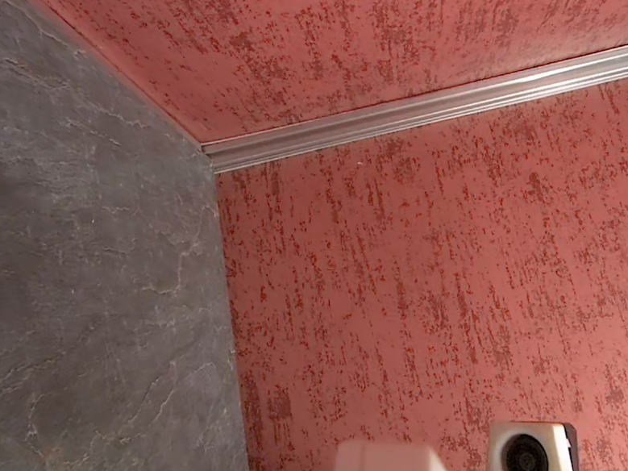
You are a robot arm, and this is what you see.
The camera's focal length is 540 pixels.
camera to the point at (210, 425) distance pls
Measure in centimeters.
60.7 centimeters
camera to the point at (208, 235) distance pls
Measure in centimeters.
70.3 centimeters
camera to the point at (185, 143) distance pls
Measure in centimeters.
68.4 centimeters
camera to the point at (27, 456) distance pls
Measure in centimeters.
35.2 centimeters
camera to the point at (369, 71) distance pls
Measure in centimeters.
67.2 centimeters
camera to the point at (597, 22) distance pls
Measure in centimeters.
63.2 centimeters
If you stretched a string from the point at (210, 425) straight to the point at (185, 143), how long would it be in centimeters?
30.2 centimeters
